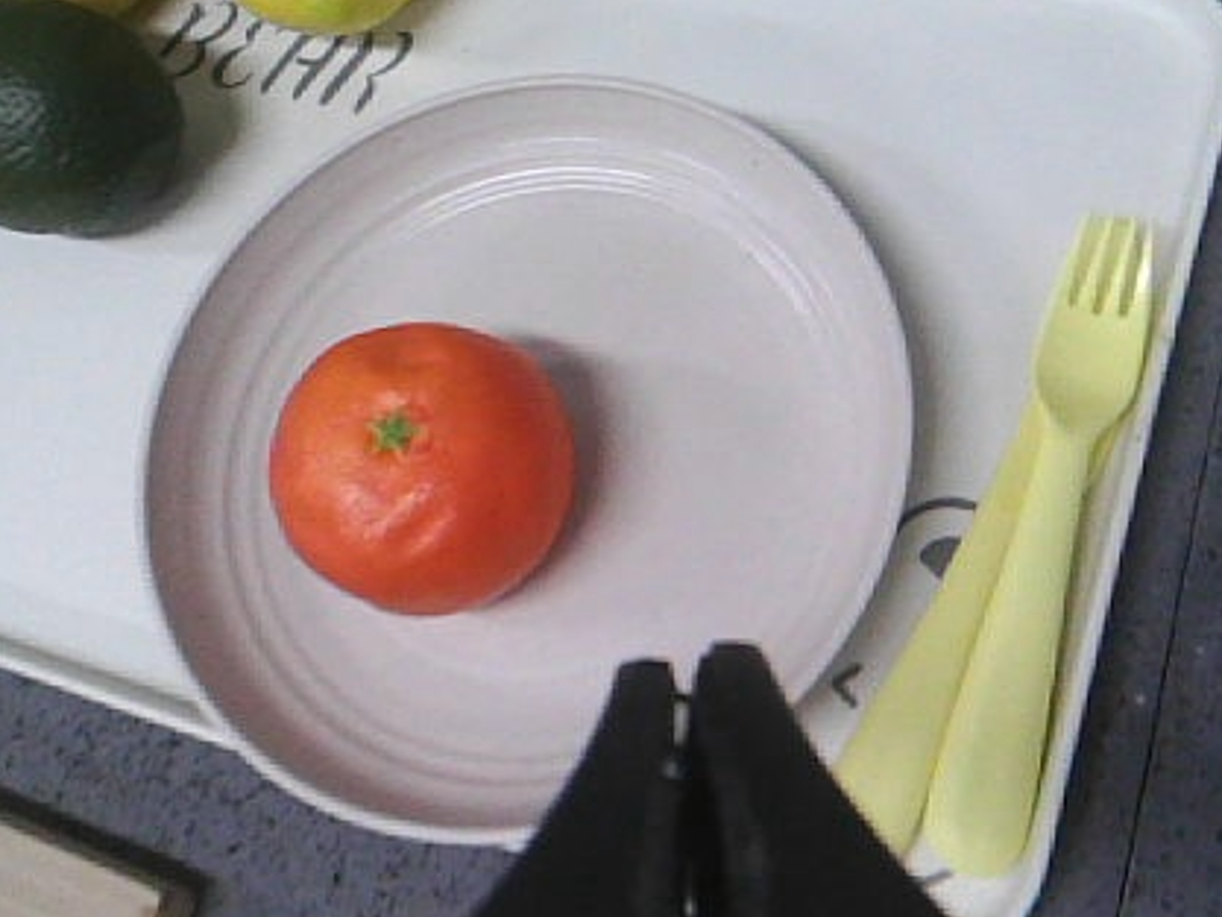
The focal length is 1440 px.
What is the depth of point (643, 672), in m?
0.11
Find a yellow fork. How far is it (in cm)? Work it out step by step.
Position in the image: (1091, 347)
Endpoints: (964, 871), (1124, 219)
Apparent size = √((1124 − 964)² + (871 − 219)²) = 671 px
True size ≈ 15.9 cm
Distance from the camera = focal length × true size / apparent size = 1440 × 15.9 / 671 = 34.1 cm
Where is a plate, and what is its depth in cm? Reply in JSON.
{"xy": [616, 227], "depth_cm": 40.1}
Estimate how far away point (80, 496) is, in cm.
40.6
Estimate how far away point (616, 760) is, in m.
0.09
